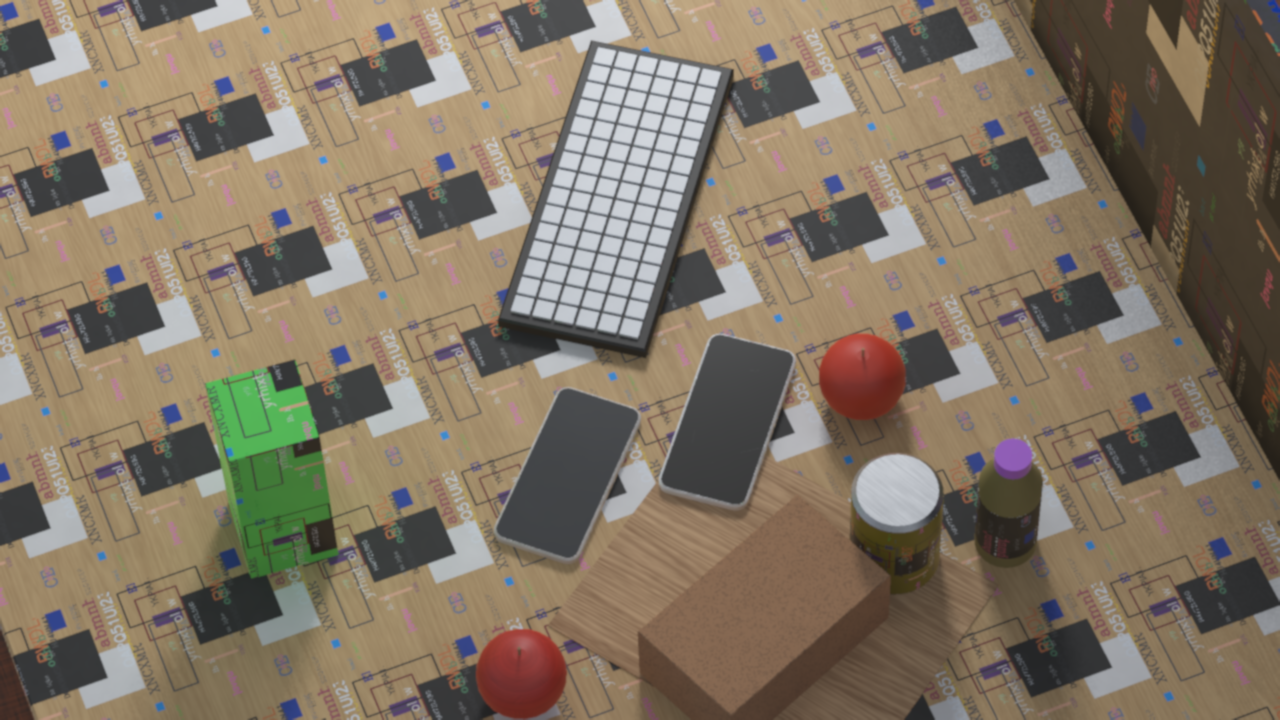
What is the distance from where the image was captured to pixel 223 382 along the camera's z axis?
11.923 feet

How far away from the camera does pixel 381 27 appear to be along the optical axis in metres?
4.05

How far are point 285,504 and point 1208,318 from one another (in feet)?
2.58

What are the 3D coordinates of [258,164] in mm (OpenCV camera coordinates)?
(-331, -170, 3974)

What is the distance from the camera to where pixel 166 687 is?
3.70m

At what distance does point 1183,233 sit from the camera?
380.5 centimetres

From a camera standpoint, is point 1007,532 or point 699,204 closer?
point 1007,532

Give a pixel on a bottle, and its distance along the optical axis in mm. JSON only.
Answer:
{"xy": [1008, 506], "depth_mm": 3662}

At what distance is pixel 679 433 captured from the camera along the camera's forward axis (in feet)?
12.50

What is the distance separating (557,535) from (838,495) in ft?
0.77

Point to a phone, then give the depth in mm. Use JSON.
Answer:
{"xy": [567, 475], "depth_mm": 3791}

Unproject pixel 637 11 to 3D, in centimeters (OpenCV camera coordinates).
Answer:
(-0.2, -30.9, 405.1)

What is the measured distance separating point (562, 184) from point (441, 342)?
0.593ft

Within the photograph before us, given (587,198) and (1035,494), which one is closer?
(1035,494)

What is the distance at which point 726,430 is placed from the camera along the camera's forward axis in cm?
380.9

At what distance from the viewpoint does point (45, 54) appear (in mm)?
4041

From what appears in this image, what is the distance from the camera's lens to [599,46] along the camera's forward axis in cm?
401.5

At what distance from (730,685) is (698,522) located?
204mm
